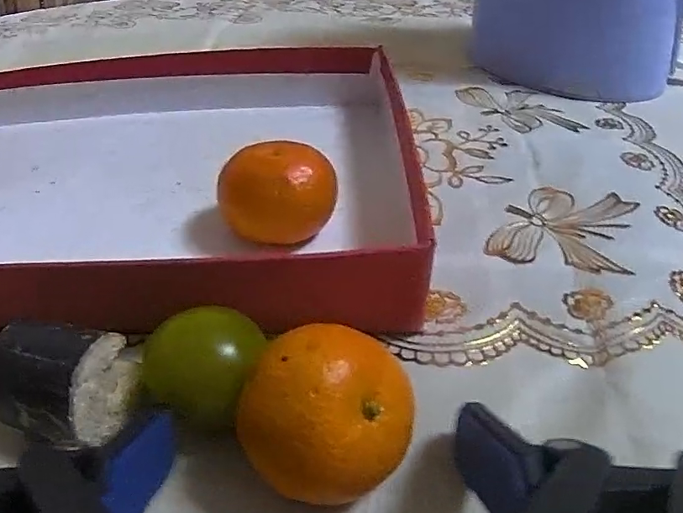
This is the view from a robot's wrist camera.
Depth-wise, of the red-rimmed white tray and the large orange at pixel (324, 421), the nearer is the large orange.
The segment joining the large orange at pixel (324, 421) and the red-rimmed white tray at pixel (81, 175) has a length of 8 in.
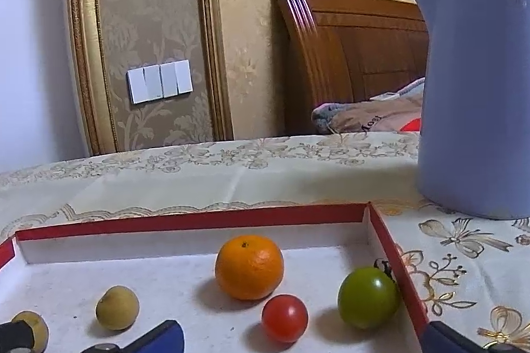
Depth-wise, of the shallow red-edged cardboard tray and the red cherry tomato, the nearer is the red cherry tomato.
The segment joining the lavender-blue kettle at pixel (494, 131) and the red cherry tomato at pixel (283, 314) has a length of 10 in.
